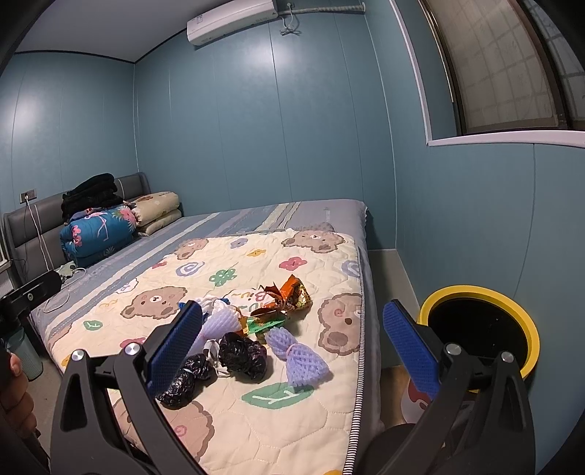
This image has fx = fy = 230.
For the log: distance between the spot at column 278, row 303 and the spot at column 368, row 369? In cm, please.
20.7 cm

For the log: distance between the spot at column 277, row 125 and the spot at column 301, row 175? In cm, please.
48.1 cm

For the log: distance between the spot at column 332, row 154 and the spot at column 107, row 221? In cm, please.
182.8 cm

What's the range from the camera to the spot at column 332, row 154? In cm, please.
170.3 cm

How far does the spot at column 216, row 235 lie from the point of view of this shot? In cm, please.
133.3 cm

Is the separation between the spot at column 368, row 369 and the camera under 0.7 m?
Yes

